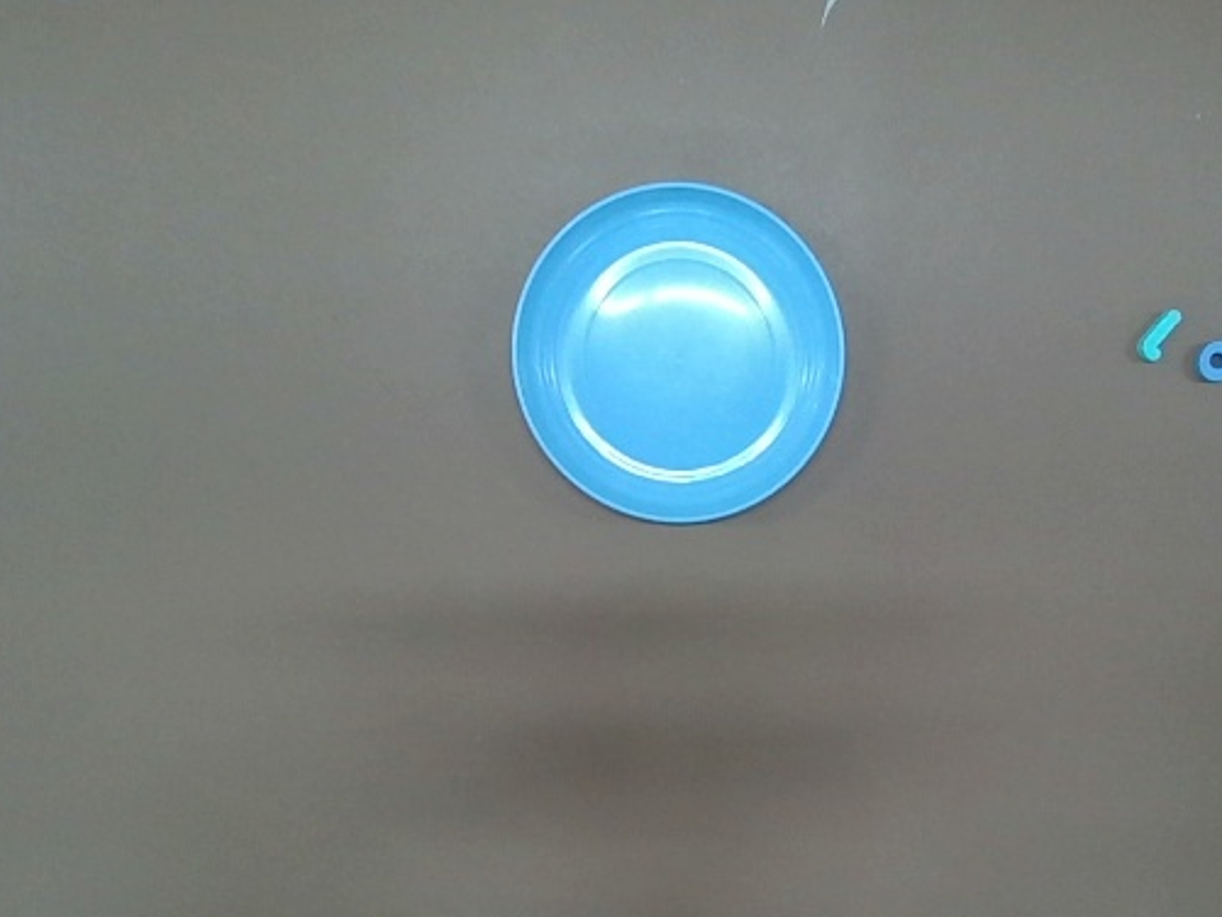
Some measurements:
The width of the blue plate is 19.6 cm.
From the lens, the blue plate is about 57.4 cm away.
